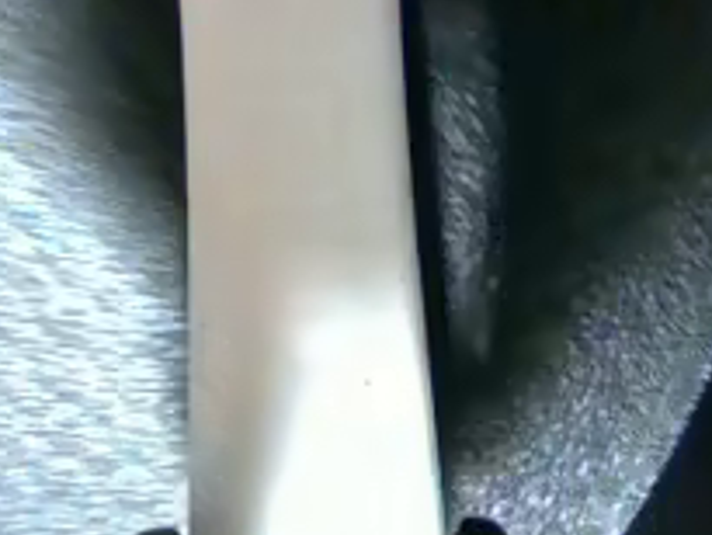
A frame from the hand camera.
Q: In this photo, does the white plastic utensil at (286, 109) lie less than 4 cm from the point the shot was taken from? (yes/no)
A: No
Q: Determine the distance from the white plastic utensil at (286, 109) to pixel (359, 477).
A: 3.1 cm
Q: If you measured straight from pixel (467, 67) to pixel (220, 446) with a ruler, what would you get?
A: 3.6 cm
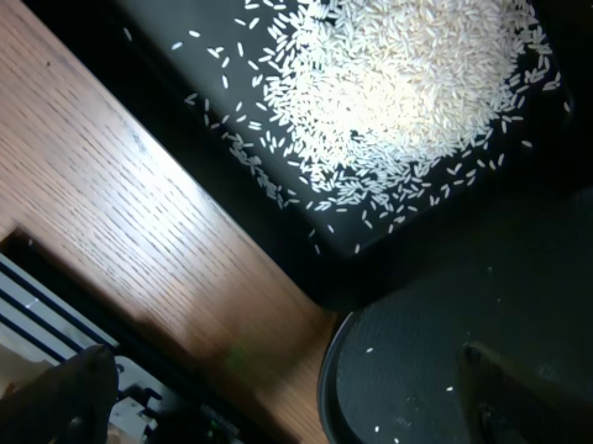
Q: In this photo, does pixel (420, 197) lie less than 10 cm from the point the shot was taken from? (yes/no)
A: No
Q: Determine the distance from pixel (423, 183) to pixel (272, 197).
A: 9.2 cm
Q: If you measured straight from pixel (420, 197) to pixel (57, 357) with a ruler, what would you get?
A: 28.0 cm
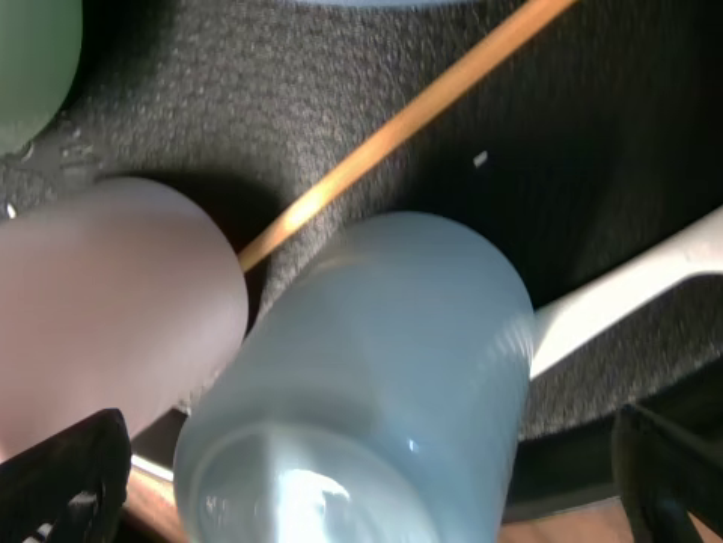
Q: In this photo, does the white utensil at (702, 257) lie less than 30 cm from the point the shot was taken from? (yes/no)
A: Yes
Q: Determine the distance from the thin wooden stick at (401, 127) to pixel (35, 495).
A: 11.5 cm
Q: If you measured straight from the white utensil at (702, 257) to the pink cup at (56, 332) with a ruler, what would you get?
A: 16.4 cm
